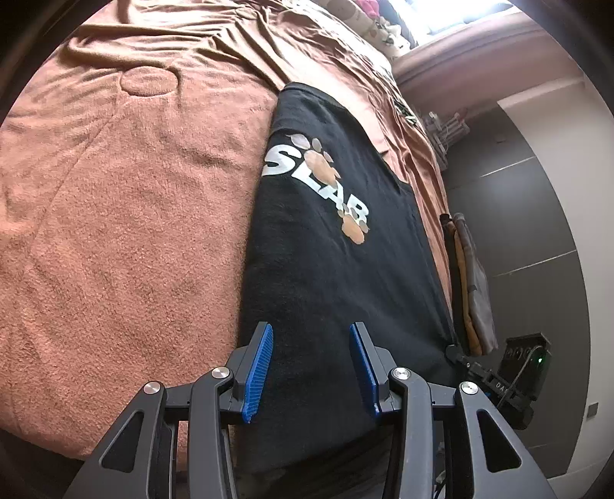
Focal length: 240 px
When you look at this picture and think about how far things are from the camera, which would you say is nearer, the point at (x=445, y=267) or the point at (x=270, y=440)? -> the point at (x=270, y=440)
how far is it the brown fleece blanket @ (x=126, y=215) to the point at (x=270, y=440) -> 145 millimeters
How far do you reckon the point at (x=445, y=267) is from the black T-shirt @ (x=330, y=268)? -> 419 millimeters
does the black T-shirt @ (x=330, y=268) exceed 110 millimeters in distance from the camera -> yes
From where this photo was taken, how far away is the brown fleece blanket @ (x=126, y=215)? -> 99 millimeters
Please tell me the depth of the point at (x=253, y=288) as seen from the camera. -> 132 millimeters
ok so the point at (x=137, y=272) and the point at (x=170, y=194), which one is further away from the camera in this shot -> the point at (x=170, y=194)
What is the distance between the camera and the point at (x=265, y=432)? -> 100 millimeters
